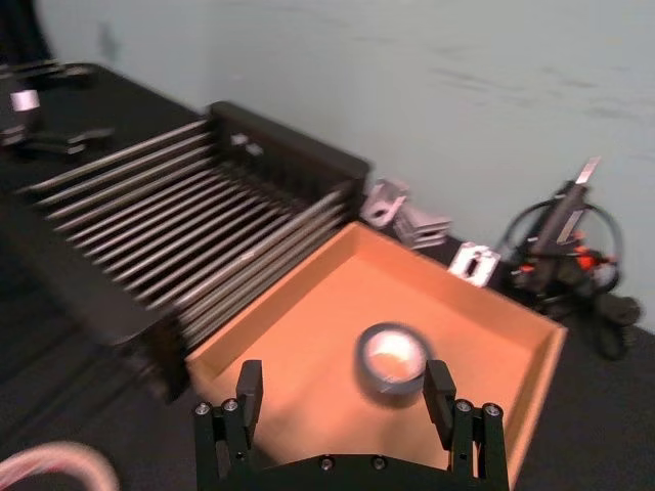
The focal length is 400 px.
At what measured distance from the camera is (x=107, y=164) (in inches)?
14.99

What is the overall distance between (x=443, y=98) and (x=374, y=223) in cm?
14.7

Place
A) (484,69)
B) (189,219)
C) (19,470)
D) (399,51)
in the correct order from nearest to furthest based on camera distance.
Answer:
1. (19,470)
2. (484,69)
3. (399,51)
4. (189,219)

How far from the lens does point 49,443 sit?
26.0 cm

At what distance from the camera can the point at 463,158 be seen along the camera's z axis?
0.411 meters

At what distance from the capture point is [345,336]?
1.109 feet

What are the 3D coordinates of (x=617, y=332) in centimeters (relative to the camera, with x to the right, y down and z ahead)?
(25.3, 7.2, 35.1)

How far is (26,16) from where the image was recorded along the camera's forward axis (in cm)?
84.0

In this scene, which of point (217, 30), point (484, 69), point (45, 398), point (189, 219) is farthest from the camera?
point (217, 30)

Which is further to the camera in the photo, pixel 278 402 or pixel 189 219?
pixel 189 219

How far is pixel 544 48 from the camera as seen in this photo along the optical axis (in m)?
0.323

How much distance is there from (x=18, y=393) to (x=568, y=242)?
437 mm

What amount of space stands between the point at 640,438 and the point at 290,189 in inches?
14.51

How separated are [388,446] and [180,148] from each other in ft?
1.188

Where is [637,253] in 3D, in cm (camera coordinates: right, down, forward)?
(26.9, 0.1, 35.0)

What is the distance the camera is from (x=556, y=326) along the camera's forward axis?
0.312 metres

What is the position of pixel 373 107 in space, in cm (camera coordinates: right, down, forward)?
(4.8, -16.1, 45.1)

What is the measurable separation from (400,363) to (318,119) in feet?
1.066

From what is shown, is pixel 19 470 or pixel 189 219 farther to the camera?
pixel 189 219

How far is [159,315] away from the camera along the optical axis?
0.236 m

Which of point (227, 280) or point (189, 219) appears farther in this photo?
point (189, 219)

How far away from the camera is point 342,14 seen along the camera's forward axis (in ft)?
1.380

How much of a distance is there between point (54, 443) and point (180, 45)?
0.567m
